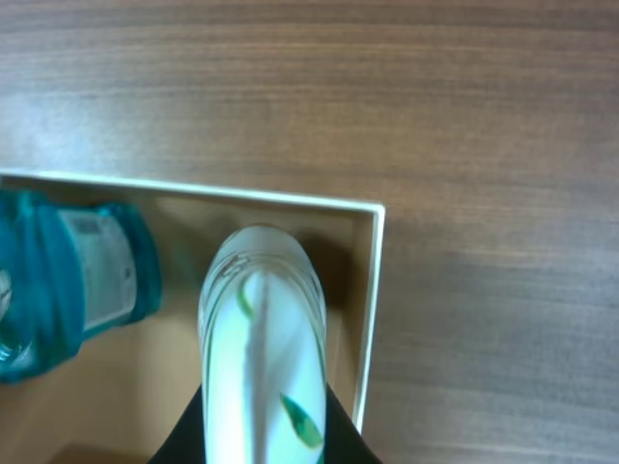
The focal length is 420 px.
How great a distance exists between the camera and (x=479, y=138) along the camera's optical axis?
0.280m

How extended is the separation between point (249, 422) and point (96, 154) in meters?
0.272

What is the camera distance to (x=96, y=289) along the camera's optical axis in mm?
188

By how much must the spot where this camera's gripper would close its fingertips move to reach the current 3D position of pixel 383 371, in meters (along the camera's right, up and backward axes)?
(0.056, -0.058, -0.186)

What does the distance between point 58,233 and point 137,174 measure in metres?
0.117

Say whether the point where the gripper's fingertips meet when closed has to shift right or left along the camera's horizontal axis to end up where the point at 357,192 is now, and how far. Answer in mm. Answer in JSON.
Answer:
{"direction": "right", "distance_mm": 39}

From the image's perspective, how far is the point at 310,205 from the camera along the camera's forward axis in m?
0.277

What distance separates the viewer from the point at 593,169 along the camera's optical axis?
0.280 metres

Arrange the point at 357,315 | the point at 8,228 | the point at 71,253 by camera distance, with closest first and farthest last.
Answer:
1. the point at 8,228
2. the point at 71,253
3. the point at 357,315

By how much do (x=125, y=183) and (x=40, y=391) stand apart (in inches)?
6.34

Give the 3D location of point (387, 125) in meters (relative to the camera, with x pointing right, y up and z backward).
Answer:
(0.051, 0.070, -0.280)

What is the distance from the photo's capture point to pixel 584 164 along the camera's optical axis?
28.0 centimetres

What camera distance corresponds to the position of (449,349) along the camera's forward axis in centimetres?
28.1

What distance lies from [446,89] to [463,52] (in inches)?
1.05

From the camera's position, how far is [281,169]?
0.280m

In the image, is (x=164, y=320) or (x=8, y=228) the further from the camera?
(x=164, y=320)

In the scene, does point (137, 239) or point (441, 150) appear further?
point (441, 150)

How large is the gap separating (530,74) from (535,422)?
22.5 centimetres

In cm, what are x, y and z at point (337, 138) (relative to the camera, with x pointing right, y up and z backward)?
(1.8, 6.2, -28.0)

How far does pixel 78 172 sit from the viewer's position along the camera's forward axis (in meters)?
0.279

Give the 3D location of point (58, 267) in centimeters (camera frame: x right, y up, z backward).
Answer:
(-10.3, -1.5, -16.3)

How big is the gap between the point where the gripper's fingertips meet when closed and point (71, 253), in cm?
12.7

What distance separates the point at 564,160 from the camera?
28.0 cm

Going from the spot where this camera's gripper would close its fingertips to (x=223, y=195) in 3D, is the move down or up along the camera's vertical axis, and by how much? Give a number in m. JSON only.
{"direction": "up", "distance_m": 0.059}

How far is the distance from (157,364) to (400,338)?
16.5cm

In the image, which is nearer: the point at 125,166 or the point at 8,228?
the point at 8,228

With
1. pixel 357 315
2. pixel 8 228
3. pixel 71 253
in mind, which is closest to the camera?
pixel 8 228
